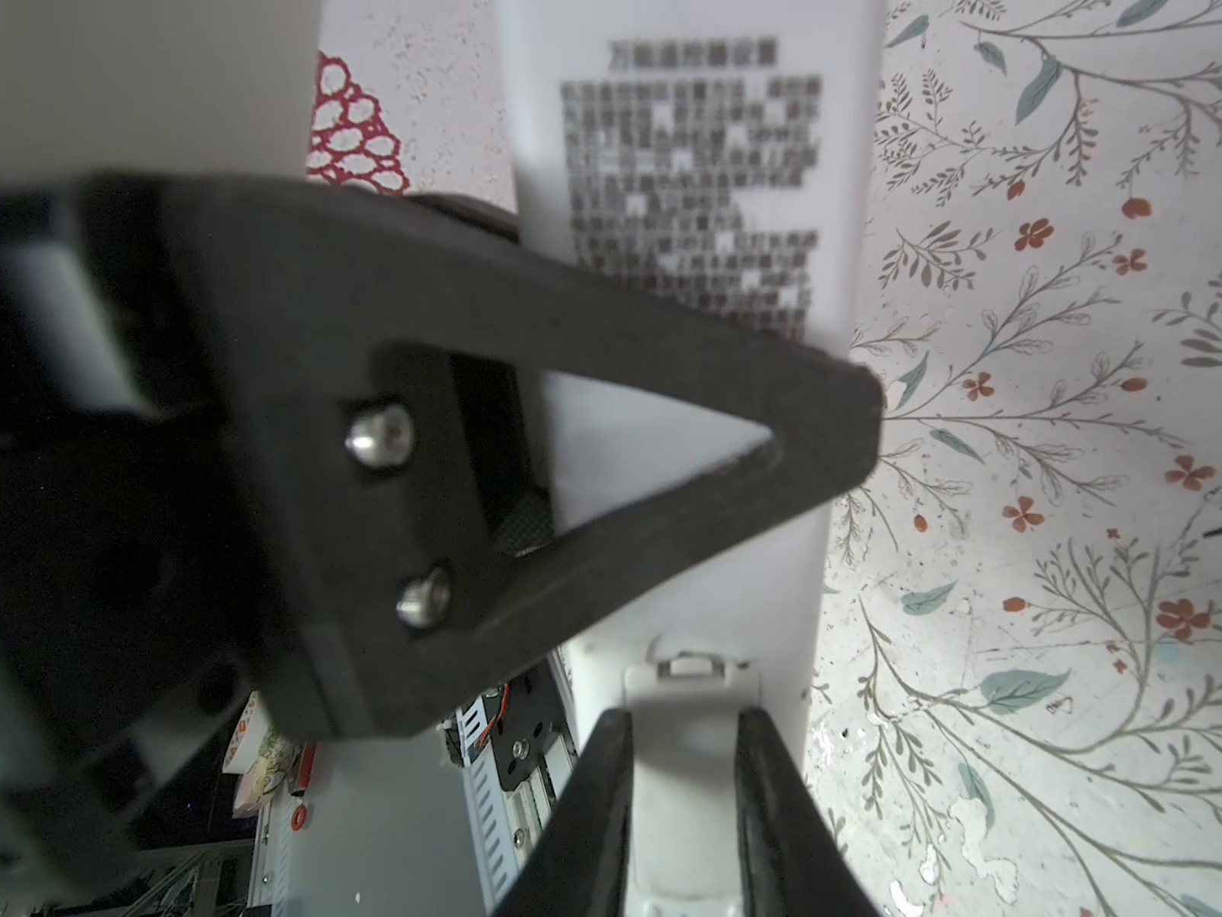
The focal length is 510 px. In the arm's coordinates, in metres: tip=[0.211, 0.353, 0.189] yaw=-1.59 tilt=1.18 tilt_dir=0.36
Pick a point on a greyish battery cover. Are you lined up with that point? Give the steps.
Greyish battery cover: at (687, 785)
Spot straight below the gripper: (679, 737)
Error right in the image ≈ -0.005 m
Error up in the image ≈ -0.007 m
Image right, in the arm's axes = (cos(yaw), sin(yaw)) = (cos(-1.59), sin(-1.59)) = (-0.019, -1.000)
Image up, in the arm's axes = (-sin(yaw), cos(yaw)) = (1.000, -0.019)
Move = error right · image right + error up · image up = -0.005 · (-0.019, -1.000) + (-0.007) · (1.000, -0.019) = (-0.007, 0.005) m
Target = tip + move = (0.211, 0.353) + (-0.007, 0.005) = (0.204, 0.358) m
Distance to move = √((-0.007)² + 0.005²) = 0.009 m
Lined up (within 0.02 m)? 0.009 < 0.02, so yes
